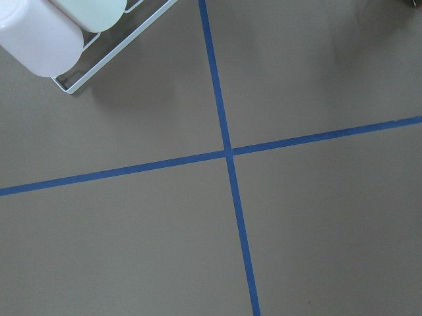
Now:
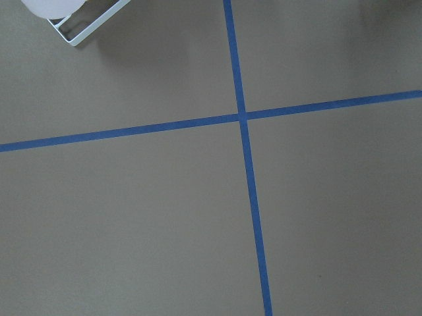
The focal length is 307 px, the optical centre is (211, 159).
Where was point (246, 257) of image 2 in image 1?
[238, 286]
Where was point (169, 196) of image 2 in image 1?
[162, 230]
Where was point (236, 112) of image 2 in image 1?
[222, 149]
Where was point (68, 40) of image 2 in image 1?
[65, 89]
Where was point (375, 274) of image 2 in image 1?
[362, 297]
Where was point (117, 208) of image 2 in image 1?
[114, 243]
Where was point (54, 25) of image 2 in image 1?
[52, 76]
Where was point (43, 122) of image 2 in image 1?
[43, 165]
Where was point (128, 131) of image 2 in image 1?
[123, 171]
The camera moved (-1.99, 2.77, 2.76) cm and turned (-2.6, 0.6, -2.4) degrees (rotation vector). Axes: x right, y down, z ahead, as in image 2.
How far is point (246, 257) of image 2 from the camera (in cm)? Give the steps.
Match in image 1: (238, 286)
Lens distortion: small
Corrected for the turn = (238, 286) rotated by (2.6, -0.6, 2.4) degrees = (229, 271)
Disparity in x = 229 - 246 = -17 px
Pixels from centre = 229 - 211 = 18 px
Depth = (focal length * move right - pixels from centre * move ahead) / disparity = (307 * (-1.99) - 18 * 2.76) / (-17) = (-610.93 - 49.68) / (-17) = -660.61 / (-17) = 38.9 cm
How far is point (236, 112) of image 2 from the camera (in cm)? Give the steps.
Match in image 1: (222, 149)
Lens distortion: small
Corrected for the turn = (222, 149) rotated by (2.6, -0.6, 2.4) degrees = (220, 135)
Disparity in y = 135 - 112 = 23 px
Pixels from centre = 135 - 159 = -24 px
Depth = (focal length * move down - pixels from centre * move ahead) / disparity = (307 * 2.77 - (-24) * 2.76) / 23 = (850.39 - (-66.24)) / 23 = 916.63 / 23 = 39.9 cm
